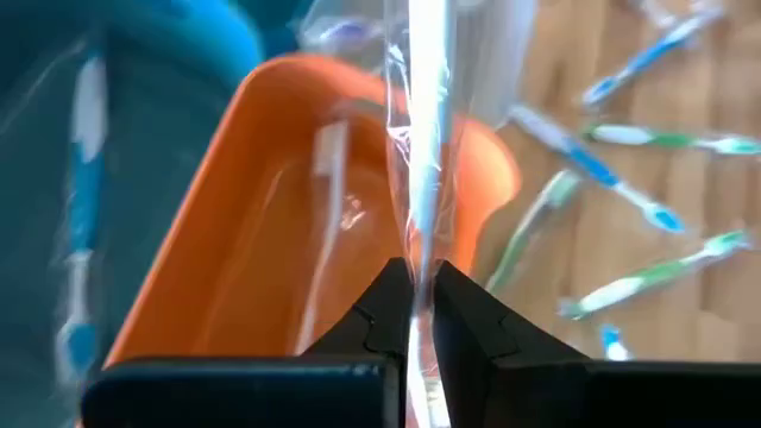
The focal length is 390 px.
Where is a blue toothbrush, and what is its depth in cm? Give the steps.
Position in the image: (77, 334)
Endpoints: (74, 385), (89, 54)
Span in the image = sqrt((89 - 74)**2 + (385 - 54)**2) = 331 px
Real span ~ 17.4 cm
Depth = focal length * real span / span in the image = 390 * 17.4 / 331 = 20.5 cm
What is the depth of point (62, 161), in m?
0.209
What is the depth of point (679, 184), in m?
0.341
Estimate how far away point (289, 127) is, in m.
0.208
